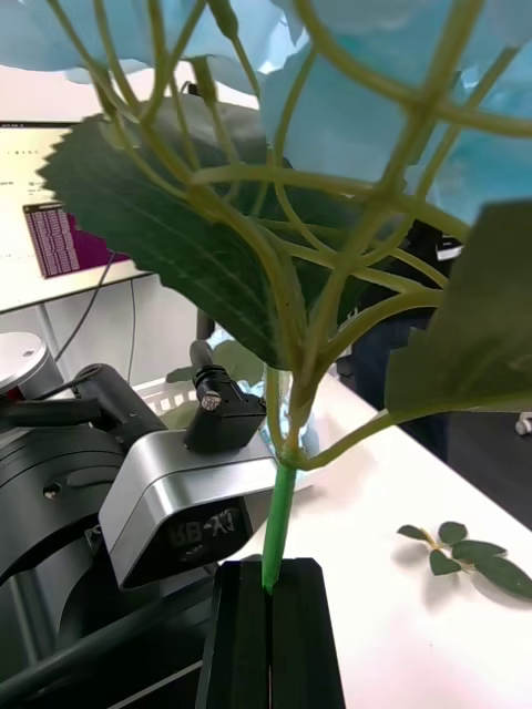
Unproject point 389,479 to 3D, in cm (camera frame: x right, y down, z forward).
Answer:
(18.4, 17.6, 62.1)

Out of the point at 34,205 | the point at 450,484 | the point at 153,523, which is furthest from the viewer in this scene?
the point at 34,205

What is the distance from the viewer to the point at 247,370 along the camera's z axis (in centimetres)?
66.0

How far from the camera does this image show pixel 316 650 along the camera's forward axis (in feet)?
0.270

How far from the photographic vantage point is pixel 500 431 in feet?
6.061

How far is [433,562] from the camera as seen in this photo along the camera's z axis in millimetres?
453

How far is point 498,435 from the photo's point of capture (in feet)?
5.991

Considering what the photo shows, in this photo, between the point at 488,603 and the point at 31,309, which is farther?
the point at 31,309

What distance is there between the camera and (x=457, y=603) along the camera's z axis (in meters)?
0.442

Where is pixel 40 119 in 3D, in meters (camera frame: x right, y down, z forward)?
(-0.810, -0.874, 1.588)

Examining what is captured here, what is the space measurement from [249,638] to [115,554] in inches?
1.94

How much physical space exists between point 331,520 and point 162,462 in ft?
1.668

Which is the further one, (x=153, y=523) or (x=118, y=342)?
(x=118, y=342)

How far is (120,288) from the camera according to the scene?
77.79 inches

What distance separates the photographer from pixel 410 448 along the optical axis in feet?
2.231

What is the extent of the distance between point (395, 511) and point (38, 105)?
180.2cm

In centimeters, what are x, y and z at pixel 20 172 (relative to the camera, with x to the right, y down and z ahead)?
(-83.6, -64.1, 150.3)

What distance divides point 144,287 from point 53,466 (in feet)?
6.346

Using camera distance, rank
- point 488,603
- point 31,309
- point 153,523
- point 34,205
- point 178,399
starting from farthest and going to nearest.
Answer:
1. point 31,309
2. point 34,205
3. point 178,399
4. point 488,603
5. point 153,523

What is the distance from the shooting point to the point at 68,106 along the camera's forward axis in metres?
1.626

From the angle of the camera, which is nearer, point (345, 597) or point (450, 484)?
point (345, 597)

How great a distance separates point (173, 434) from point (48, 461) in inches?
3.85

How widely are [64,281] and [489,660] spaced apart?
5.573ft
